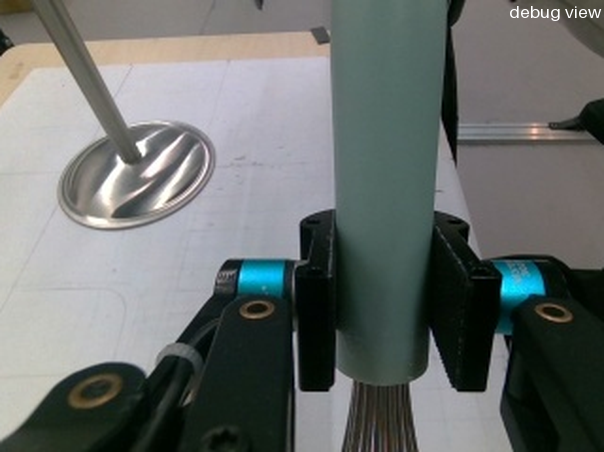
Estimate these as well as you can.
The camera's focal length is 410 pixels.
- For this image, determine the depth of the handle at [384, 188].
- 8.5 centimetres.
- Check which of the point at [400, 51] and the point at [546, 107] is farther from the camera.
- The point at [546, 107].
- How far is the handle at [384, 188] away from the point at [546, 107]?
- 156.6 centimetres.
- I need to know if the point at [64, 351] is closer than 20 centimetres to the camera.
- No.
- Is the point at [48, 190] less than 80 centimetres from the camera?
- Yes.
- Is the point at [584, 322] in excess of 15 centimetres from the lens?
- No.
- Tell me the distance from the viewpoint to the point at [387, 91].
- 7.9 centimetres.
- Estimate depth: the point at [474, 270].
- 7.5 centimetres.
